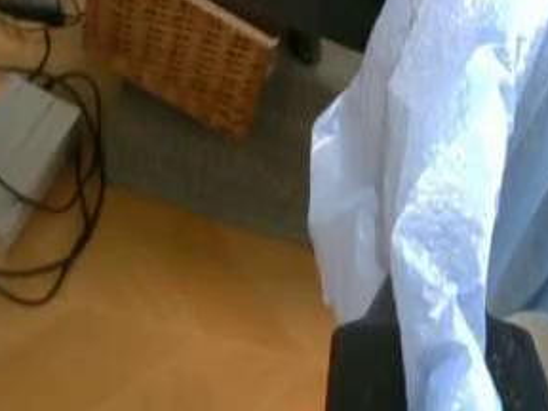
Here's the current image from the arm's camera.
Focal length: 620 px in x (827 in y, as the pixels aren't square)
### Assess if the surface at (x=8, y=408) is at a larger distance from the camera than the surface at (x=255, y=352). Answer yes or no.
no

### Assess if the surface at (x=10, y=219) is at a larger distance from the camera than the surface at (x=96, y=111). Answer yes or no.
no

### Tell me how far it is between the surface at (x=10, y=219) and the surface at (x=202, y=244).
30.6 centimetres

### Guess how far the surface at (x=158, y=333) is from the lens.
104.6 centimetres

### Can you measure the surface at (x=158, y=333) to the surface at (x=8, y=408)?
23.1 centimetres

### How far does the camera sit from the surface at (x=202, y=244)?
116.4 centimetres

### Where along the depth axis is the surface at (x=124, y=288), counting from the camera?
107.9 centimetres

